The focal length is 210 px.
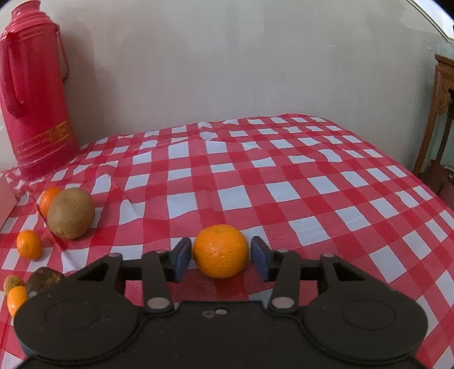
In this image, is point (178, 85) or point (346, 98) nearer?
point (178, 85)

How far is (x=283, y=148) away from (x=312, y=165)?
0.201 feet

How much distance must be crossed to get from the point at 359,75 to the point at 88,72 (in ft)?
2.217

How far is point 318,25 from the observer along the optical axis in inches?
13.54

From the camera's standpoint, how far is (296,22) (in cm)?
34.0

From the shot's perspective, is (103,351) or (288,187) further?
(288,187)

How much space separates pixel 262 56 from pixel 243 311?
472 mm

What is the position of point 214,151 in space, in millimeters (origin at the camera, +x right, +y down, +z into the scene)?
(-10, -60, 302)

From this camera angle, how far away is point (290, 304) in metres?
0.056

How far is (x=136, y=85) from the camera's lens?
37.0 cm

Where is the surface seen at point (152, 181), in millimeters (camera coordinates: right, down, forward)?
(-83, -14, 248)

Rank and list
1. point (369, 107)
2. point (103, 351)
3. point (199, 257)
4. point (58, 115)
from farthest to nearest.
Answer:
point (369, 107)
point (58, 115)
point (199, 257)
point (103, 351)

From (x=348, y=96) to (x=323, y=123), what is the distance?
160 millimetres

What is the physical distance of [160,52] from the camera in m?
0.343

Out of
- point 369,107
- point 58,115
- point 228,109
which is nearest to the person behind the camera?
point 58,115

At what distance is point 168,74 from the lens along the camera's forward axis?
37.2cm

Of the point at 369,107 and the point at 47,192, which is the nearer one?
the point at 47,192

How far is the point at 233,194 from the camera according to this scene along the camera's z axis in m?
0.220

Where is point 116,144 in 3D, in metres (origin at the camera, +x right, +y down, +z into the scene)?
(-0.198, -0.091, 0.358)

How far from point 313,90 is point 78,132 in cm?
56.7

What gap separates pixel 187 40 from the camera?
0.339 m

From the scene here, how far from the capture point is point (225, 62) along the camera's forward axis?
1.247 ft

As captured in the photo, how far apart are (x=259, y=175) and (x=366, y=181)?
14.9cm
